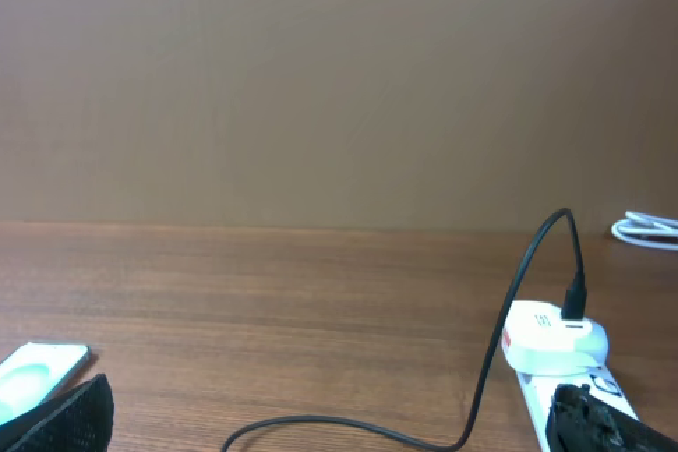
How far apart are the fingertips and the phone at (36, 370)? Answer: Distance is 37.5 centimeters.
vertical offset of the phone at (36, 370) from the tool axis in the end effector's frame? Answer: Go 18.2 centimeters down.
